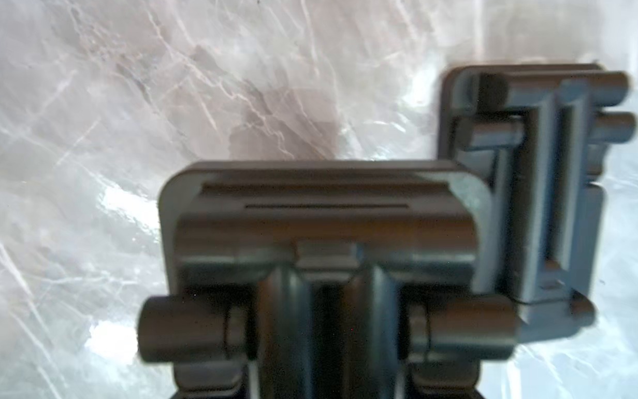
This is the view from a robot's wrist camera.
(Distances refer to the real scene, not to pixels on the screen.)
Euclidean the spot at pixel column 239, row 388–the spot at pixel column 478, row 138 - 11cm
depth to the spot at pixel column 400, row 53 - 14cm
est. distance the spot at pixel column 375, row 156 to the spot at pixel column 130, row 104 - 9cm
